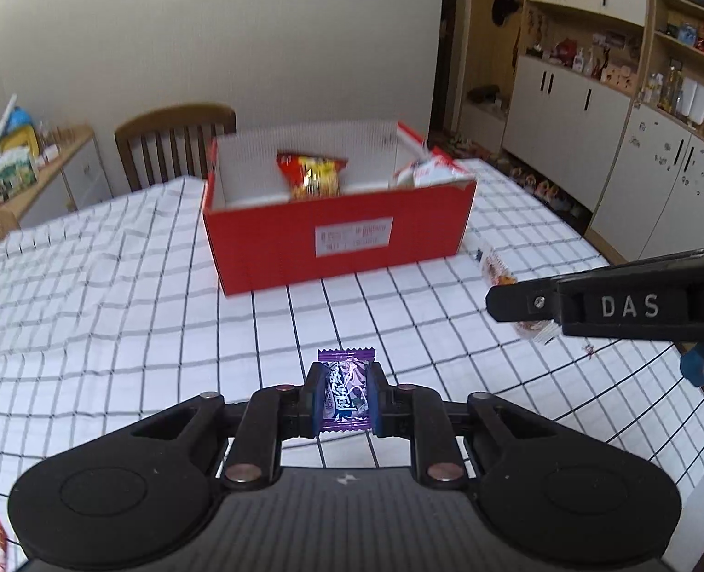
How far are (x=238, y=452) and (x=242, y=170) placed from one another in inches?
18.09

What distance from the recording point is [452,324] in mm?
335

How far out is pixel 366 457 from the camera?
23.5 cm

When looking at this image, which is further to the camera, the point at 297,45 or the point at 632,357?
the point at 297,45

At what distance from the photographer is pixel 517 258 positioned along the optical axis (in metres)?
0.420

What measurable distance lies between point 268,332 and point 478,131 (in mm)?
2887

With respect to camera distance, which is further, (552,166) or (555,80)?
(552,166)

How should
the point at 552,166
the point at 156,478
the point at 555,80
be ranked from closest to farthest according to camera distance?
the point at 156,478 < the point at 555,80 < the point at 552,166

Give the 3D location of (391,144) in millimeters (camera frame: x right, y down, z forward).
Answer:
(61, -218, 500)

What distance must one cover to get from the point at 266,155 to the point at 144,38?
32.70 inches

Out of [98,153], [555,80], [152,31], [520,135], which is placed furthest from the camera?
[520,135]

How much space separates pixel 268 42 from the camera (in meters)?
0.885

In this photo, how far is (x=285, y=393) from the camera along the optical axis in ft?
0.319

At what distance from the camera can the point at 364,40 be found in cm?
97.3

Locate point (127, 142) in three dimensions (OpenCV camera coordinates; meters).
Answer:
(-0.750, -0.486, 0.904)

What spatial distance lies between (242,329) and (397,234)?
0.184 meters

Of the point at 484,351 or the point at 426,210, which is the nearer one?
the point at 484,351

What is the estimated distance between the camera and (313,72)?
3.308 ft

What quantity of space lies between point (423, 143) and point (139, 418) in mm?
450

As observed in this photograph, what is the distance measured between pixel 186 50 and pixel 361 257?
992mm

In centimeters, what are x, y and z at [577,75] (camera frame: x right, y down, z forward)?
(139.6, -129.3, 147.8)

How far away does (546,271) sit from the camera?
0.403 metres

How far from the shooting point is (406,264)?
397 millimetres
